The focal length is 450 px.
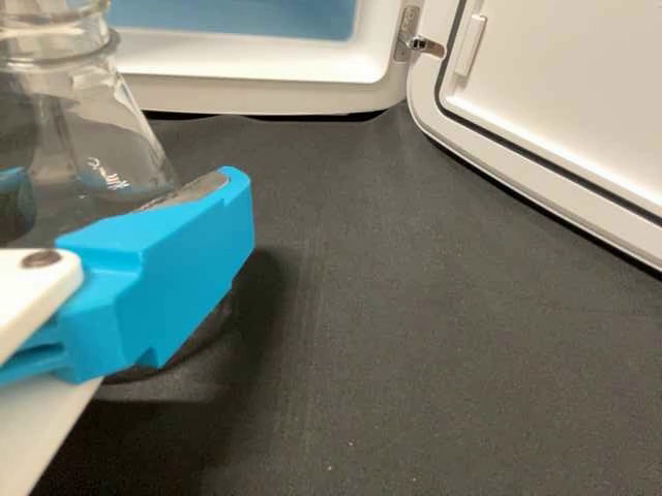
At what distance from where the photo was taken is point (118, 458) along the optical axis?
0.144 meters

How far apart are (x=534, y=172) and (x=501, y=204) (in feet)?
0.084

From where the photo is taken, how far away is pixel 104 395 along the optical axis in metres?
0.159

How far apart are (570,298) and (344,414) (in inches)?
5.16

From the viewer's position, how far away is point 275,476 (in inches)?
5.72

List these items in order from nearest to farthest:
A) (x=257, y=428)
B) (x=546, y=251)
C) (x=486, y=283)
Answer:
1. (x=257, y=428)
2. (x=486, y=283)
3. (x=546, y=251)

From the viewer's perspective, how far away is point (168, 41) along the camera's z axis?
340mm

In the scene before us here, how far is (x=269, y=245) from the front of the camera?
0.741 feet

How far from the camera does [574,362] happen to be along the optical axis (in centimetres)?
19.3

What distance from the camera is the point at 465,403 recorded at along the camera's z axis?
0.564 feet

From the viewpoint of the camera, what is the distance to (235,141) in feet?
0.978

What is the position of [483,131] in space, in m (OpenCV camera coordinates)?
(0.100, -0.075, 0.288)

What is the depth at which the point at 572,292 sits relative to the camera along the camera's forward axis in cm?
22.4

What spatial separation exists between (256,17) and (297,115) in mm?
100

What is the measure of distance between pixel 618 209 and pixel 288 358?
19.0 centimetres

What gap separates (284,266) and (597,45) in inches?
7.48

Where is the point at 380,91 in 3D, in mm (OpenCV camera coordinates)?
(39, -116, 332)

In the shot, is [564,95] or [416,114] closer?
[564,95]

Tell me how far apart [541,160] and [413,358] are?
154 millimetres

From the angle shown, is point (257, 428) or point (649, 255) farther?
point (649, 255)

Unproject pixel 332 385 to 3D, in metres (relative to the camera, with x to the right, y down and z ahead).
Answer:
(0.002, 0.052, 0.171)

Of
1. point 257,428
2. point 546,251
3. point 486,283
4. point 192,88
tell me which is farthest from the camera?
point 192,88

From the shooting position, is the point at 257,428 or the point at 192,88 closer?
the point at 257,428
